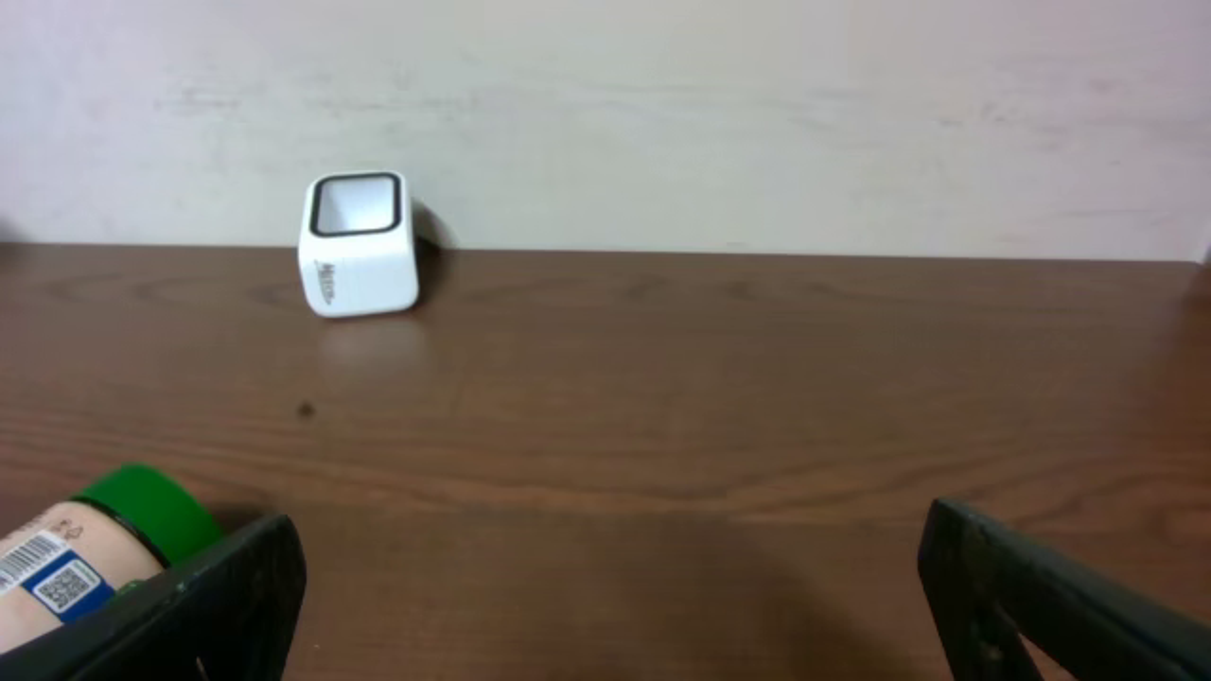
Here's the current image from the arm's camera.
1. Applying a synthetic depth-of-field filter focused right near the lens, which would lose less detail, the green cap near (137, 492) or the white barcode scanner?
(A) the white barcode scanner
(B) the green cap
(B) the green cap
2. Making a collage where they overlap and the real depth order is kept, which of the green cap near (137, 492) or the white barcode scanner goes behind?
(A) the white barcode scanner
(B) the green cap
(A) the white barcode scanner
